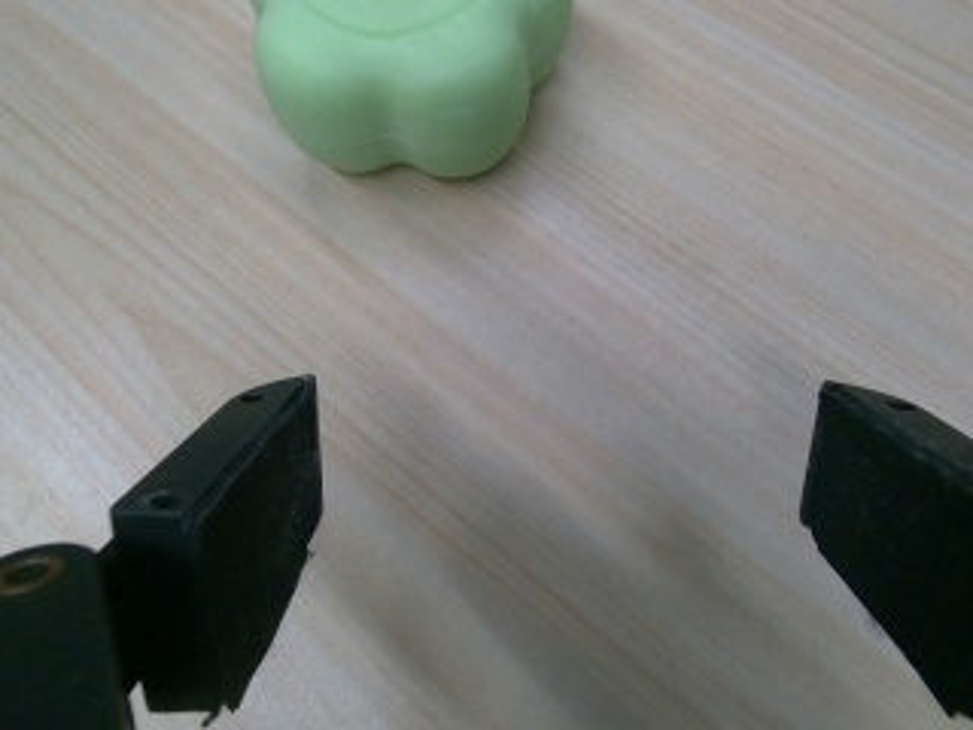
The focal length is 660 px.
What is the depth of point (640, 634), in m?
0.125
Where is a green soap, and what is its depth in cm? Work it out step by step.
Location: (402, 80)
Edge pixels: (263, 88), (533, 88)
Size in pixels = 533 - 263 = 270 px
Actual size ≈ 5.1 cm
Distance = focal length × actual size / size in pixels = 660 × 5.1 / 270 = 12.5 cm
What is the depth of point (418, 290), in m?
0.143
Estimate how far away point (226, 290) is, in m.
0.143
